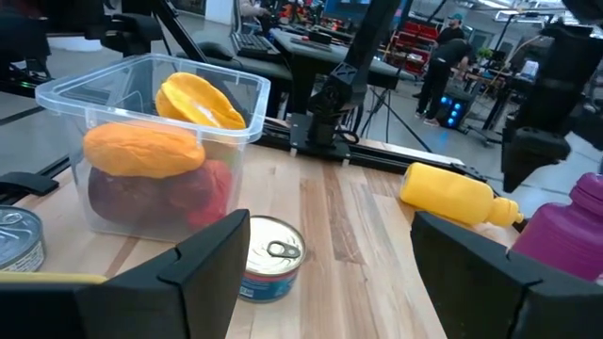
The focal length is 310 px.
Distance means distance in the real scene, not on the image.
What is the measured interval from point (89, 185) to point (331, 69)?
84.8 cm

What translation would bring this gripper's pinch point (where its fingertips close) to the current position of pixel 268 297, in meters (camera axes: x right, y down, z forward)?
(-0.042, 0.102, 0.182)

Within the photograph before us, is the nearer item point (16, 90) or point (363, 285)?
point (363, 285)

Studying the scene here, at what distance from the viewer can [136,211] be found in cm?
31.0

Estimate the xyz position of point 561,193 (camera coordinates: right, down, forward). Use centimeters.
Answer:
(270.0, 23.5, 316.5)

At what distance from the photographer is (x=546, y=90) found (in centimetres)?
38.6

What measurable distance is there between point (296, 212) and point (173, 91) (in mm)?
228

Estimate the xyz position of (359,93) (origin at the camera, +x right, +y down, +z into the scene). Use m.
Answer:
(0.106, -0.141, 0.561)

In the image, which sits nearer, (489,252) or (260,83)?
(489,252)

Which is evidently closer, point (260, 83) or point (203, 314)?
point (203, 314)

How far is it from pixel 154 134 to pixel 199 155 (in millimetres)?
41

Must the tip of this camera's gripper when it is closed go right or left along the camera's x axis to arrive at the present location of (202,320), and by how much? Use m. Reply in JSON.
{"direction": "left", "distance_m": 0.033}

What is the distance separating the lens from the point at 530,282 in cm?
6.0

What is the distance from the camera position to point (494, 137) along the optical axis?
14.060ft

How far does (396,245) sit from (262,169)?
0.249 m

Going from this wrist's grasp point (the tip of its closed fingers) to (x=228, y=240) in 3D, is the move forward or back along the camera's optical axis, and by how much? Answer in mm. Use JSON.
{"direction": "back", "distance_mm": 26}

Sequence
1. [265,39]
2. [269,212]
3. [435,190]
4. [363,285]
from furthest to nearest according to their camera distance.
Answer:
[265,39], [435,190], [269,212], [363,285]

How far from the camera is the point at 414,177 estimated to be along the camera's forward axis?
51.4cm

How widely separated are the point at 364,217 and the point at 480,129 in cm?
478.3

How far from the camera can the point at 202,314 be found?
0.069 meters

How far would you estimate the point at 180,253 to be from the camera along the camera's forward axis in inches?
2.80

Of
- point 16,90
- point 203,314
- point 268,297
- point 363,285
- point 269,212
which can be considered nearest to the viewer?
point 203,314

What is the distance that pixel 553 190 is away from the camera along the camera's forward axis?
317.4 cm

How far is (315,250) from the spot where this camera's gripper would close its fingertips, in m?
0.281

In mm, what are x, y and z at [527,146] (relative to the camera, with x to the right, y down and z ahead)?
(272, -30, 366)

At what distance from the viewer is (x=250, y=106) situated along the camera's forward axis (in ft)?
1.567

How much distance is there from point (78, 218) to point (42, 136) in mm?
2223
